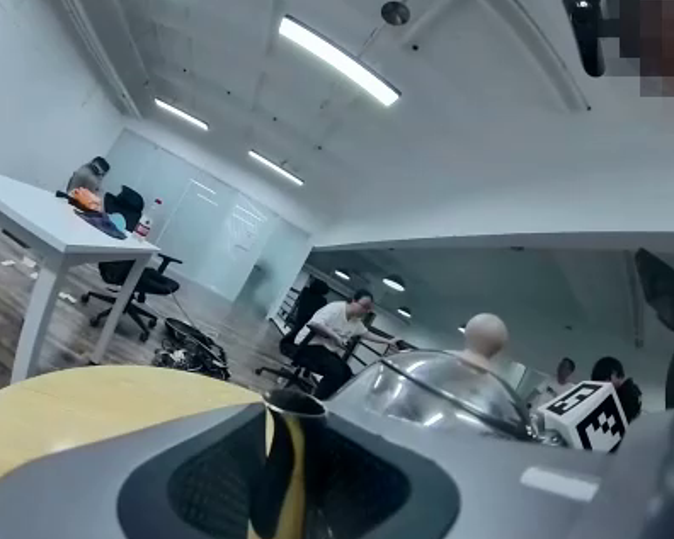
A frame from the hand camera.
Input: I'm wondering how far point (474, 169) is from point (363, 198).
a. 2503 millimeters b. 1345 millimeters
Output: a.
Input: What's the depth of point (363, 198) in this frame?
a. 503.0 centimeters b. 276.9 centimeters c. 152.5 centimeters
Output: a.
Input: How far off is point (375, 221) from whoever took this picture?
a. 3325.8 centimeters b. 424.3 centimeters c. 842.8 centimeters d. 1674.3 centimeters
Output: b.
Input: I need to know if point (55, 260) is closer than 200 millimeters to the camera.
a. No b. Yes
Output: a.
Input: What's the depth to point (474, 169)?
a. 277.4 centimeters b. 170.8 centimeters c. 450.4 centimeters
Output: a.
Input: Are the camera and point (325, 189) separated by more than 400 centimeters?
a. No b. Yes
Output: b.
